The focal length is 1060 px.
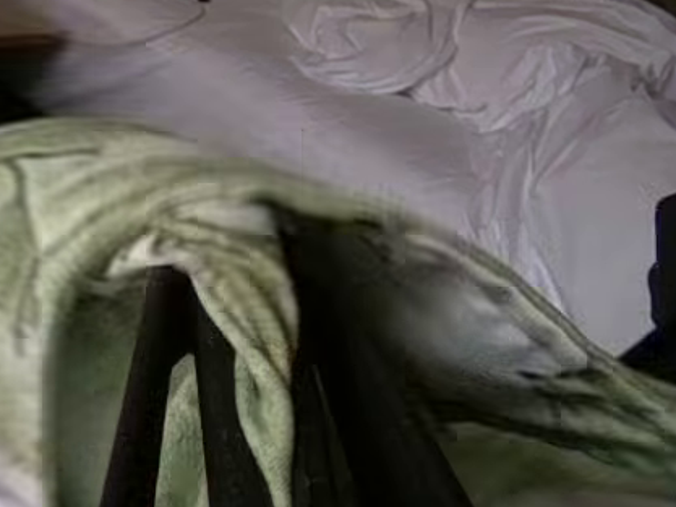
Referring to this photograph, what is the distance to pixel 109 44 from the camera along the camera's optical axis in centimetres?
175.9

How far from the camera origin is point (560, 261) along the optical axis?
1314 millimetres

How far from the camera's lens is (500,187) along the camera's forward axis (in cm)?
141.5

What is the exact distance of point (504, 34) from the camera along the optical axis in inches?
64.84

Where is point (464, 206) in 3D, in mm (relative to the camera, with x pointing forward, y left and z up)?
(1416, -152, 57)

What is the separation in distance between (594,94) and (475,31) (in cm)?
27.2

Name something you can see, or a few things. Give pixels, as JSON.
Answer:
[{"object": "pale green leaf-print collared shirt", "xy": [81, 204]}]

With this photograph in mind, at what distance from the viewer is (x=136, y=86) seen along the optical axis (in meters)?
1.738

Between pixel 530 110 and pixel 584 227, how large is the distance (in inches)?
10.92

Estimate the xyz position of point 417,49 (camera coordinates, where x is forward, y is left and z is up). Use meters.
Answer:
(1.697, -0.110, 0.313)

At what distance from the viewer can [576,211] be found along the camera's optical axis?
4.381 ft

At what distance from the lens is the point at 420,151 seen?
1.521 metres

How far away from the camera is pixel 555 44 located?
5.179 feet
